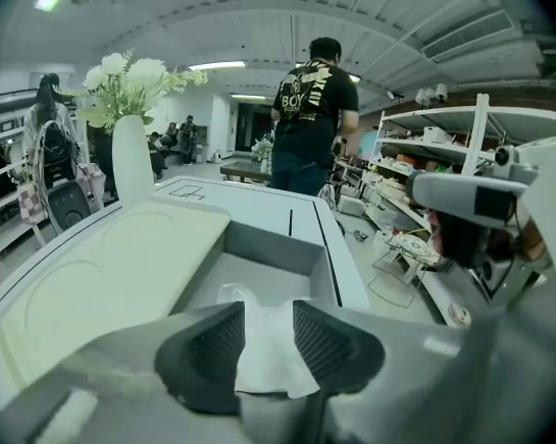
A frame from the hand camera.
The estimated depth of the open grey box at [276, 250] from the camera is 19.1 centimetres.
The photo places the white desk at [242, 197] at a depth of 43.5 centimetres.
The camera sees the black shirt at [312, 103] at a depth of 71.2 centimetres.
